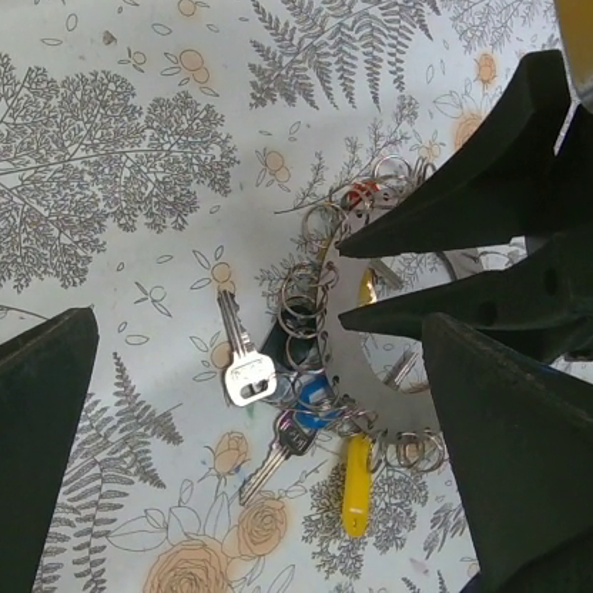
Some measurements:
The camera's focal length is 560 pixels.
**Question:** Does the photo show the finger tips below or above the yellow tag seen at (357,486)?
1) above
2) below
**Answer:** 1) above

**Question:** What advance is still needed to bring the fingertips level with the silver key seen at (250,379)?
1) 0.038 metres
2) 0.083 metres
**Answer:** 1) 0.038 metres

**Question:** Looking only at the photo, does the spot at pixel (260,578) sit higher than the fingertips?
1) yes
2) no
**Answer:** 2) no

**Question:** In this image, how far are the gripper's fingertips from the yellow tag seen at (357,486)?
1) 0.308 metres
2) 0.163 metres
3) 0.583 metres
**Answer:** 2) 0.163 metres

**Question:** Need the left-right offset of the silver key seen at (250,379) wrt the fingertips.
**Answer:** Left 0.005 metres.

